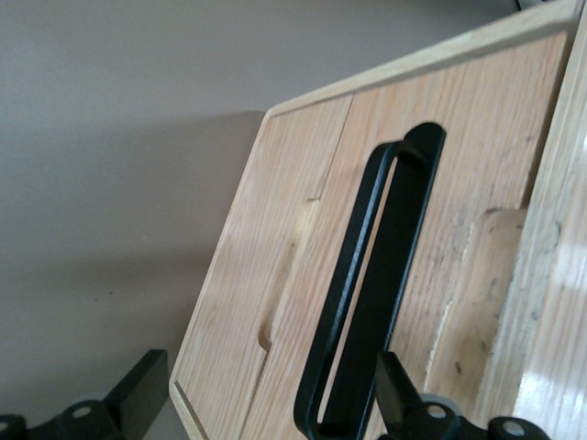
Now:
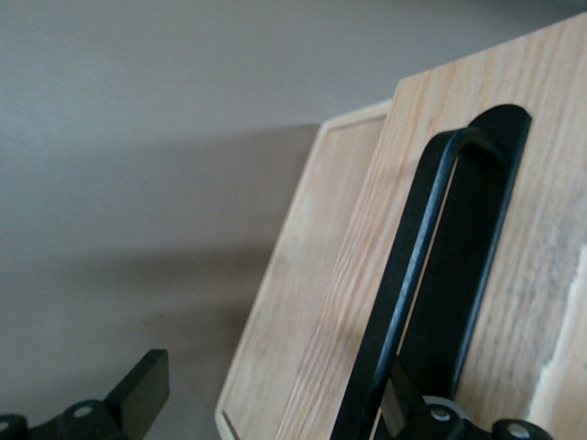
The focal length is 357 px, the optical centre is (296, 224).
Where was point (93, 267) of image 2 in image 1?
[41, 246]
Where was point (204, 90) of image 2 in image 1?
[149, 77]
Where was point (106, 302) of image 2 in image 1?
[56, 280]
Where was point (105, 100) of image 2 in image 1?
[48, 84]
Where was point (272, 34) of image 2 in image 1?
[215, 25]
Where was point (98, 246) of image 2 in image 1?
[46, 225]
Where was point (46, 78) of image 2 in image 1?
out of view
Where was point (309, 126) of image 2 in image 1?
[253, 113]
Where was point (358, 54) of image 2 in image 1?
[299, 46]
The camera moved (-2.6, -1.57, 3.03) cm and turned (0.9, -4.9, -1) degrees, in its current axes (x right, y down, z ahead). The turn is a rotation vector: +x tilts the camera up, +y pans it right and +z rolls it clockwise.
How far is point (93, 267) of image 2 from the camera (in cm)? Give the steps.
Same point in image 1: (41, 246)
Lens distortion: small
Without the rotation = (41, 246) rotated by (-0.9, 4.9, 1) degrees = (84, 246)
Parallax in y = 246 - 267 = -21 px
Pixels from centre = 246 - 224 = 22 px
Depth = (focal length * move down - pixels from centre * move ahead) / parallax = (357 * (-1.57) - 22 * 3.03) / (-21) = (-560.49 - 66.66) / (-21) = -627.15 / (-21) = 29.9 cm
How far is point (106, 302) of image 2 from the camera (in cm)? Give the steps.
Same point in image 1: (56, 280)
Lens distortion: small
Without the rotation = (56, 280) rotated by (-0.9, 4.9, 1) degrees = (97, 279)
Parallax in y = 279 - 302 = -23 px
Pixels from centre = 279 - 224 = 55 px
Depth = (focal length * move down - pixels from centre * move ahead) / parallax = (357 * (-1.57) - 55 * 3.03) / (-23) = (-560.49 - 166.65) / (-23) = -727.14 / (-23) = 31.6 cm
